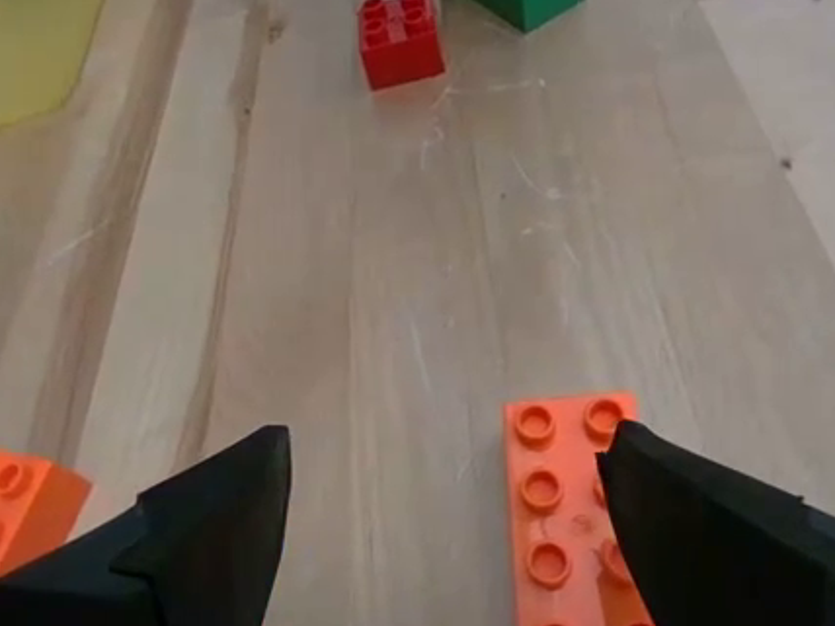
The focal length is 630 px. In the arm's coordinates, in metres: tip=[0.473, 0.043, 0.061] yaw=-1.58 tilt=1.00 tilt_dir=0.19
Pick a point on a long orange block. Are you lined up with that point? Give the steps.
Long orange block: at (566, 550)
Spot straight below the gripper: (503, 548)
Gap right in the image ≈ 0.016 m
Gap up in the image ≈ -0.008 m
Image right, in the arm's axes = (cos(yaw), sin(yaw)) = (cos(-1.58), sin(-1.58)) = (-0.009, -1.000)
Image up, in the arm's axes = (-sin(yaw), cos(yaw)) = (1.000, -0.009)
Move = gap right × image right + gap up × image up = 0.016 × (-0.009, -1.000) + (-0.008) × (1.000, -0.009) = (-0.008, -0.016) m
New position = tip + move = (0.473, 0.043) + (-0.008, -0.016) = (0.465, 0.027) m
Distance to move = √((-0.008)² + (-0.016)²) = 0.018 m
Lined up (within 0.02 m)? 0.018 < 0.02, so yes
